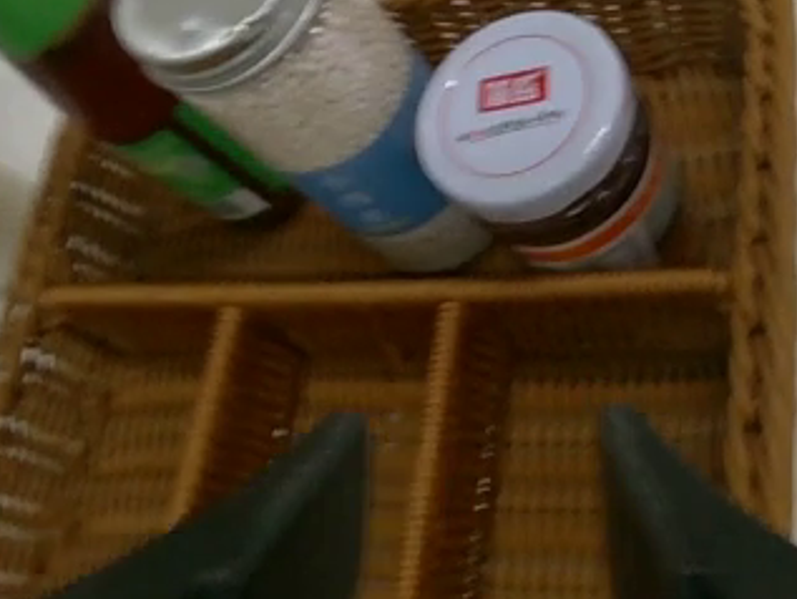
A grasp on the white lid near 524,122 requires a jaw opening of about 6.1 centimetres.
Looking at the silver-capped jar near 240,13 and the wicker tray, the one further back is the wicker tray.
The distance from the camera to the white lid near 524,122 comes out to 26.8 centimetres.
